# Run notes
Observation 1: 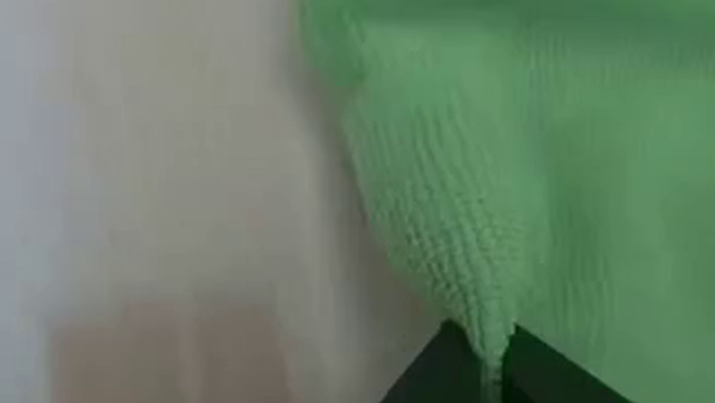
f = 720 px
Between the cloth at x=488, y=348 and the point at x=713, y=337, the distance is five centimetres.
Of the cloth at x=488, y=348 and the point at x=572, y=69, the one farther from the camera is the point at x=572, y=69.
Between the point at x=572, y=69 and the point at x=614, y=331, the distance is five centimetres.
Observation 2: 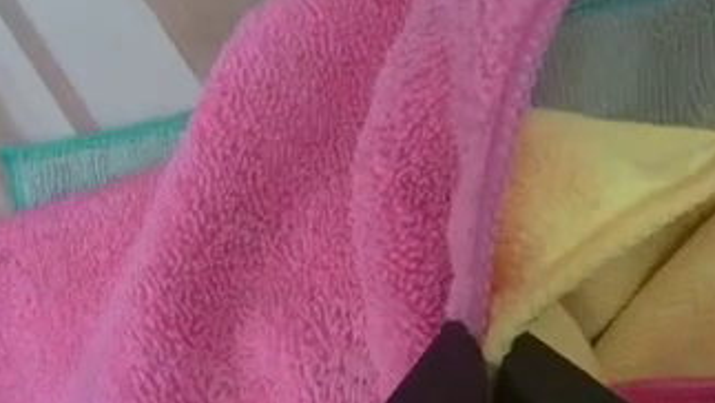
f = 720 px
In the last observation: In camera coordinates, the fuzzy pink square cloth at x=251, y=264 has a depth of nineteen centimetres.
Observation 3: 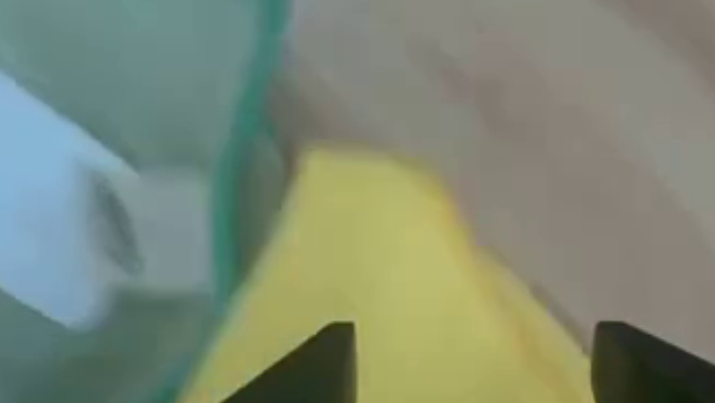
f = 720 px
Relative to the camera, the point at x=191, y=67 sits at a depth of sixteen centimetres.
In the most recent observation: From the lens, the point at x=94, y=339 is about sixteen centimetres away.
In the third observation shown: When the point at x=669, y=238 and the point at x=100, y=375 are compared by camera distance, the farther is the point at x=669, y=238.
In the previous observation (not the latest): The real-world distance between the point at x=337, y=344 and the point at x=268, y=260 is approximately three centimetres.
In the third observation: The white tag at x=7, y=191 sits fifteen centimetres from the camera.
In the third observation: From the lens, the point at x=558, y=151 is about eighteen centimetres away.
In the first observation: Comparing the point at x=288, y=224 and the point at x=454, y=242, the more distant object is the point at x=288, y=224.
